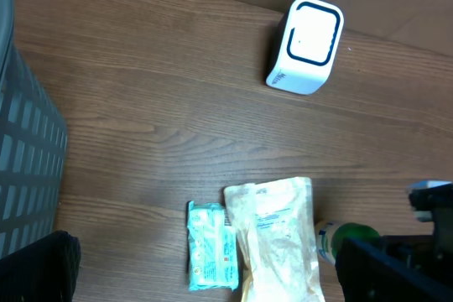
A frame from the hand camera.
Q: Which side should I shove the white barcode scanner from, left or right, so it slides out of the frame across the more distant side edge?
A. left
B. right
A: B
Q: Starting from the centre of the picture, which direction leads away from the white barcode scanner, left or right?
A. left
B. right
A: A
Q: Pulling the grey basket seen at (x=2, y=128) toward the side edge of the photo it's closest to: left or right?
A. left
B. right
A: A
